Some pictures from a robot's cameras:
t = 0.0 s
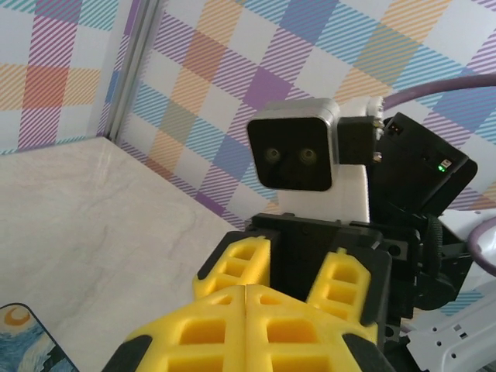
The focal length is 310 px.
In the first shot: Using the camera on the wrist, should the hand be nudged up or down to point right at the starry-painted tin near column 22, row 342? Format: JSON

{"result": "down"}

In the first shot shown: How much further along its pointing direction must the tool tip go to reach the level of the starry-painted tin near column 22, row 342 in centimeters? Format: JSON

{"result_cm": 11.8}

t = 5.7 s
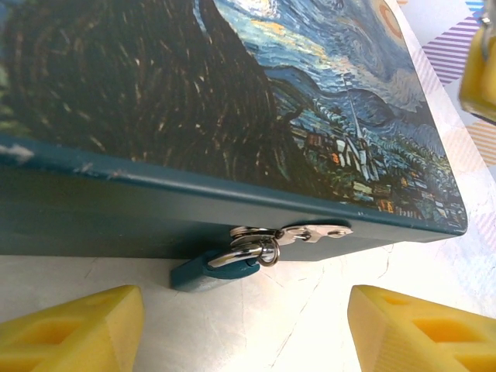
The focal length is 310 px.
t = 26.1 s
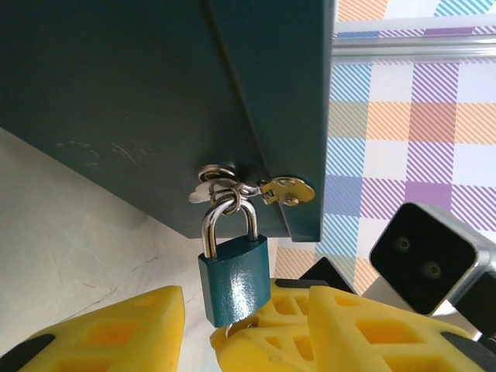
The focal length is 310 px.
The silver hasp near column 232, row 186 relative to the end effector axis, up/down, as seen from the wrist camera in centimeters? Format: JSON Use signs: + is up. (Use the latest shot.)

{"up_cm": 3.3}

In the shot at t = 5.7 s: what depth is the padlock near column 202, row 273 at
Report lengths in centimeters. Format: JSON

{"result_cm": 9.8}

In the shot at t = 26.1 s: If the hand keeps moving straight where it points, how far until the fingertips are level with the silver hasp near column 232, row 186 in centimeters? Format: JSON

{"result_cm": 1.3}

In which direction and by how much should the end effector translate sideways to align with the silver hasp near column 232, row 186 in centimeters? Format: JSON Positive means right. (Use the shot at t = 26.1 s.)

{"right_cm": -0.4}

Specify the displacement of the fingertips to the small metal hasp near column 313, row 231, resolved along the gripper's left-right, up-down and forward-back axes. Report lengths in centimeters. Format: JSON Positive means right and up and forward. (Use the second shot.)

{"right_cm": 1.7, "up_cm": 2.9, "forward_cm": -0.4}

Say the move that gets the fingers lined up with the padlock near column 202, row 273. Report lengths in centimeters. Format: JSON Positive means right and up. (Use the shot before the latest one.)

{"right_cm": -1.4, "up_cm": 0.5}

